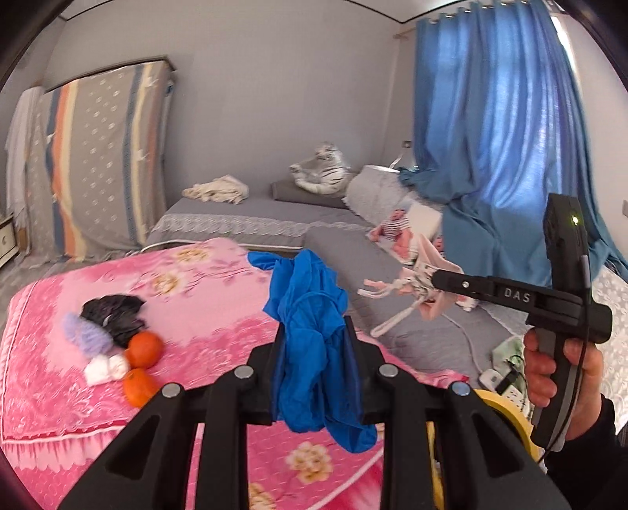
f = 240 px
the surface at (329, 196) distance to camera (feet) = 7
depth of the surface at (182, 233) (feet) = 4
the surface at (382, 184) distance to camera (feet) = 6
